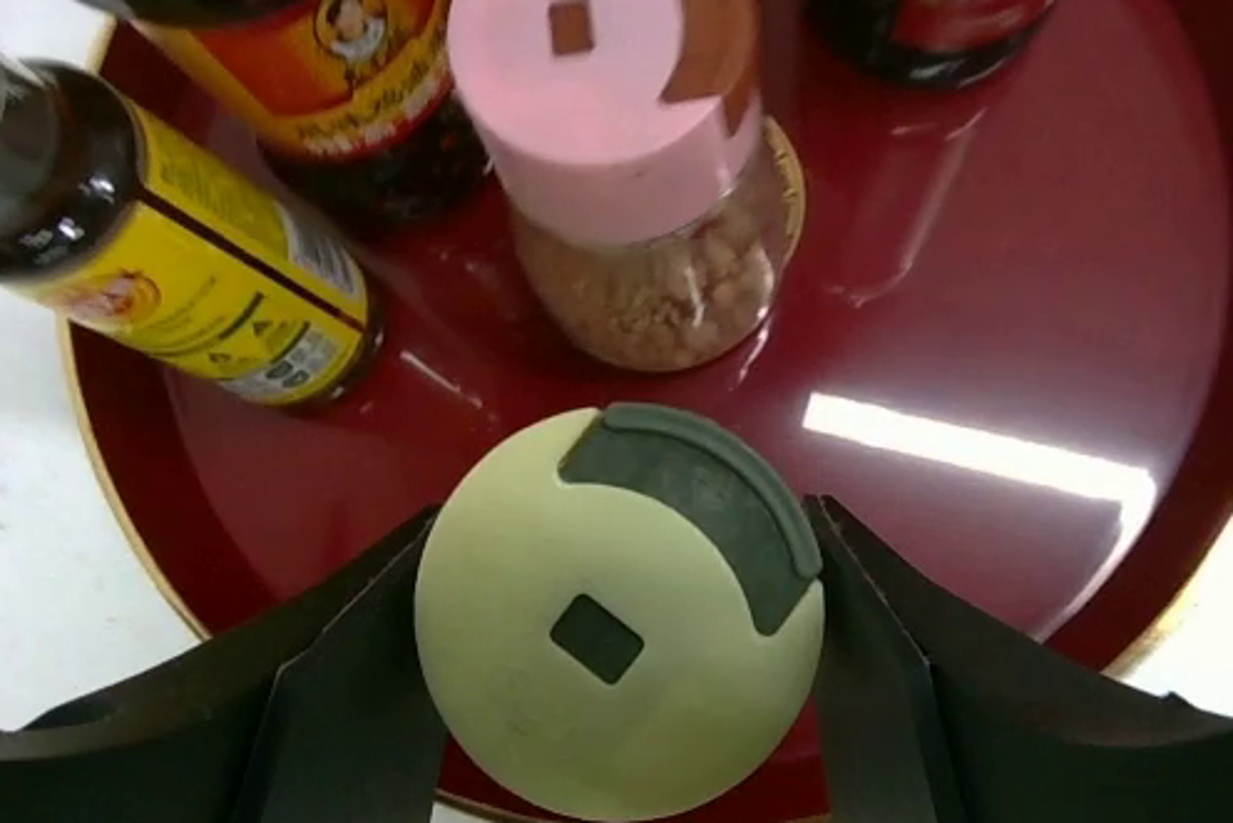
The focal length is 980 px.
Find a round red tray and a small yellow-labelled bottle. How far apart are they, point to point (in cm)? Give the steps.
Round red tray: pixel (1027, 351), depth ≈ 23.8 cm
Small yellow-labelled bottle: pixel (45, 182), depth ≈ 14.2 cm
Difference in the image plane ≈ 18.1 cm
Depth difference = 23.8 - 14.2 = 9.6 cm
Total distance = sqrt(difference in the image plane^2 + depth difference^2) = sqrt(18.1^2 + 9.6^2) = 20.5 cm
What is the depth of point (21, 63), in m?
0.14
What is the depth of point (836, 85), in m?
0.26
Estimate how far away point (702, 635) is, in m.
0.11
